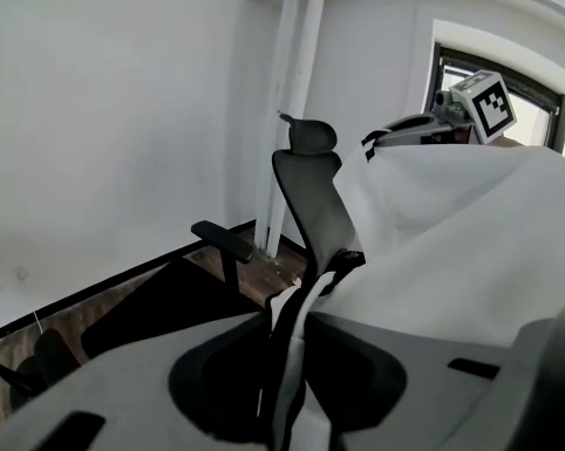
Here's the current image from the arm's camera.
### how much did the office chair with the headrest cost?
i can't tell what the chair cost from the photo.

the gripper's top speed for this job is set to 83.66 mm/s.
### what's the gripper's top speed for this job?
83.66 mm/s

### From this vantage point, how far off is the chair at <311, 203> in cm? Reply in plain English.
69.1 centimeters, roughly.

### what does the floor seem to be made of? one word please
wood

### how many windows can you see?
there is one window in view.

